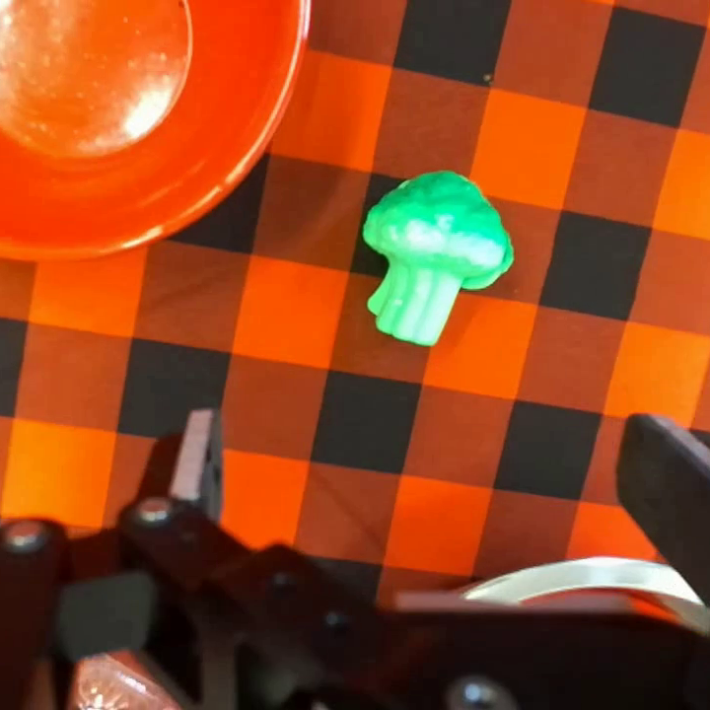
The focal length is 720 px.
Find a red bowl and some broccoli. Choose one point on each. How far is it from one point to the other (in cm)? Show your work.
Red bowl: pixel (25, 205), depth ≈ 25.8 cm
Broccoli: pixel (436, 233), depth ≈ 24.1 cm
Gap across the image ≈ 14.3 cm
Depth gap = 25.8 − 24.1 = 1.7 cm
Distance = √(gap across the image² + depth gap²) = √(14.3² + 1.7²) = 14.4 cm
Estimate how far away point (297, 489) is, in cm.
31.3
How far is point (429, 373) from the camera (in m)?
0.31
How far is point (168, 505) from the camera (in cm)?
11.5
